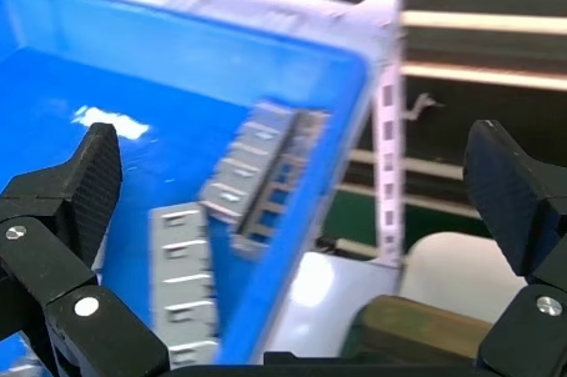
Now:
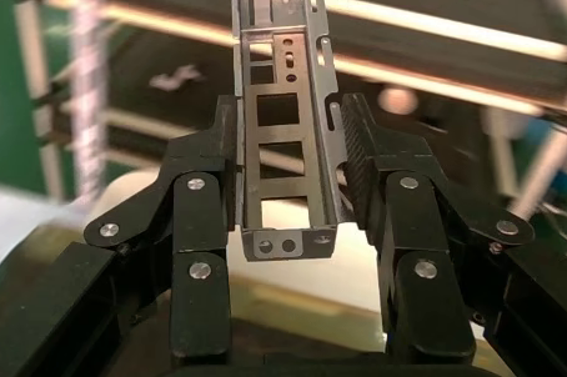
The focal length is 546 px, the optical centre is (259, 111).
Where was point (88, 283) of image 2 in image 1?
on the gripper
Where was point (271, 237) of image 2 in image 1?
moved
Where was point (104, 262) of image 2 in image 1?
on the gripper
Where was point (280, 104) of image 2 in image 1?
moved
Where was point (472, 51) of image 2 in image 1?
out of view
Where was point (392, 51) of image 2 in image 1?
out of view
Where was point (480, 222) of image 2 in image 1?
on the gripper
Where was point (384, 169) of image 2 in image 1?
on the gripper
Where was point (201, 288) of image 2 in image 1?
on the gripper
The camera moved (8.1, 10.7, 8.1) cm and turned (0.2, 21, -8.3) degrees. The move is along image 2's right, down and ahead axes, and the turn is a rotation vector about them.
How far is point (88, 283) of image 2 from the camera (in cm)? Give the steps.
Same point in image 1: it moves with the camera, so can't triangulate
Depth ≈ 9.2 cm
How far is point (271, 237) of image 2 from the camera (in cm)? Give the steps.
Same point in image 1: it moved, so can't triangulate
Depth ≈ 14.4 cm
